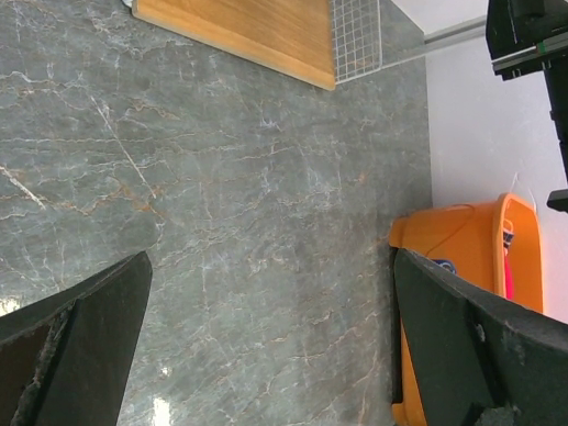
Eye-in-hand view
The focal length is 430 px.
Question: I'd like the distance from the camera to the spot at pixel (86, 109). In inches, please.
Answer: 12.5 inches

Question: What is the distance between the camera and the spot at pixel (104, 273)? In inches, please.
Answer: 4.7 inches

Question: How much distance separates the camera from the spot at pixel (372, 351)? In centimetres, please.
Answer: 61.5 centimetres

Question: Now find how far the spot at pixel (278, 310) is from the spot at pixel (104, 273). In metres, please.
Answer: 0.361 metres

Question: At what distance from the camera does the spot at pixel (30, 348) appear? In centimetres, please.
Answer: 7.7 centimetres

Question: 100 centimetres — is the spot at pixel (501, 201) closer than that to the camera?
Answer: yes

